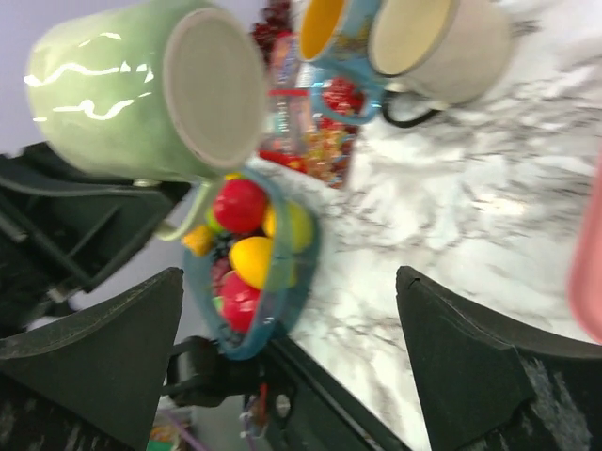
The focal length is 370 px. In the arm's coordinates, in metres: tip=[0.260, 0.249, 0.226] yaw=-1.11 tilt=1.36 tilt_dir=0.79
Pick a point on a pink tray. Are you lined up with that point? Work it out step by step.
Pink tray: at (586, 272)
Where the gripper would land if it went straight down: (541, 303)
Offset right in the picture ≈ 0.033 m
Offset up in the picture ≈ 0.016 m
Picture right, in the arm's axes = (cos(yaw), sin(yaw)) = (cos(-1.11), sin(-1.11)) = (0.445, -0.896)
Picture up, in the arm's axes = (-sin(yaw), cos(yaw)) = (0.896, 0.445)
Move = offset right · picture right + offset up · picture up = 0.033 · (0.445, -0.896) + 0.016 · (0.896, 0.445) = (0.029, -0.022) m
Goal = tip + move = (0.260, 0.249) + (0.029, -0.022) = (0.289, 0.227) m
Distance to move = √(0.029² + (-0.022)²) = 0.036 m
Lined up (within 0.02 m)? 0.036 ≥ 0.02, so no
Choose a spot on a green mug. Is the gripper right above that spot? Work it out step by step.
Green mug: at (147, 93)
Where the gripper would land if it went straight down: (541, 303)
Offset right in the picture ≈ -0.011 m
Offset up in the picture ≈ 0.070 m
Picture right, in the arm's axes = (cos(yaw), sin(yaw)) = (cos(-1.11), sin(-1.11)) = (0.445, -0.896)
Picture up, in the arm's axes = (-sin(yaw), cos(yaw)) = (0.896, 0.445)
Move = offset right · picture right + offset up · picture up = -0.011 · (0.445, -0.896) + 0.070 · (0.896, 0.445) = (0.058, 0.041) m
Goal = tip + move = (0.260, 0.249) + (0.058, 0.041) = (0.318, 0.290) m
Distance to move = √(0.058² + 0.041²) = 0.071 m
Lined up (within 0.02 m)? 0.071 ≥ 0.02, so no
